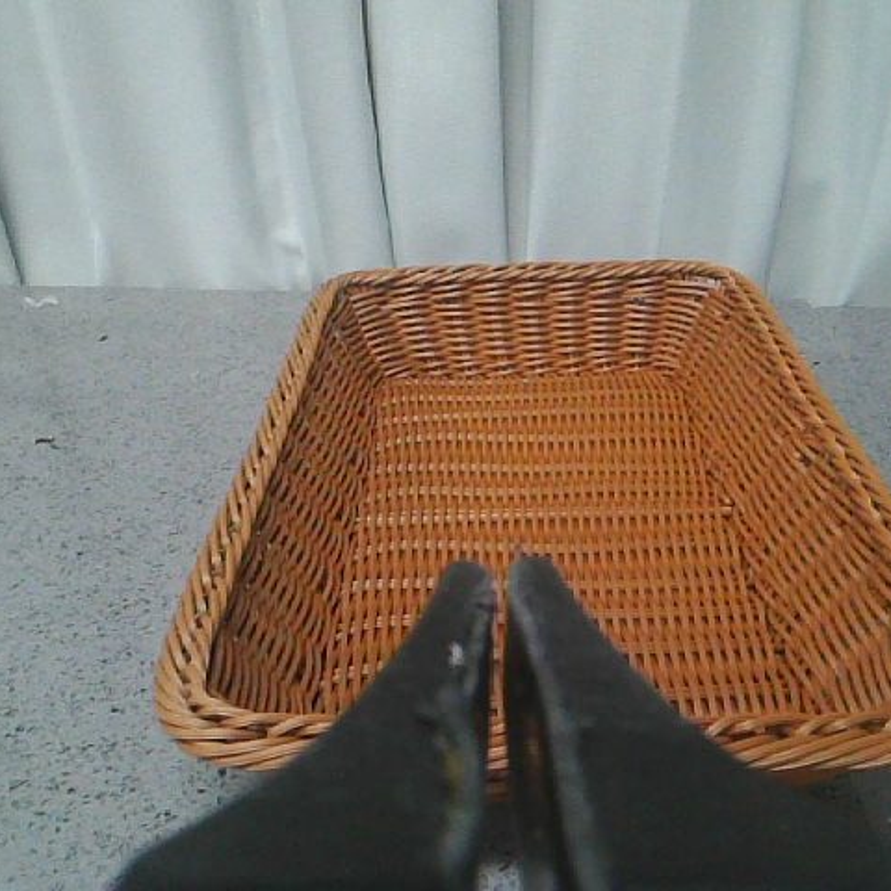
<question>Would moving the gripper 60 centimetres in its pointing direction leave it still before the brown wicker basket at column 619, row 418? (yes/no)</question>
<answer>No.</answer>
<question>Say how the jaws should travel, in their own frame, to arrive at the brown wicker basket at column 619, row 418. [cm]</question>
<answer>7.1 centimetres to the right, 10.4 centimetres down and 35.6 centimetres forward.</answer>
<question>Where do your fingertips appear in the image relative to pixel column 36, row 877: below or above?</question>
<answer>Above.</answer>
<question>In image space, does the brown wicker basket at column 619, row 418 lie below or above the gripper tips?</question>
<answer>Above.</answer>
